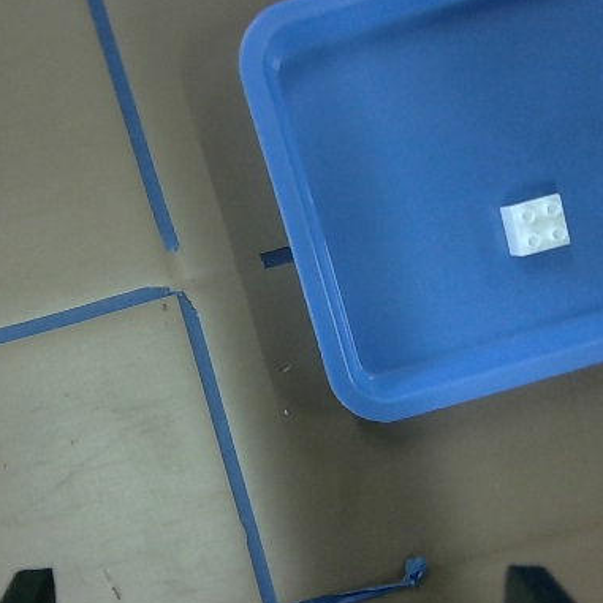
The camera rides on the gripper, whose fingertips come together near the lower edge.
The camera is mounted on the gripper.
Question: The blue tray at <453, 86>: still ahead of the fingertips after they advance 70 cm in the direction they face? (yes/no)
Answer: No

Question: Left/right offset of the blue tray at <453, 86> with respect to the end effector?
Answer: 5.3 in right

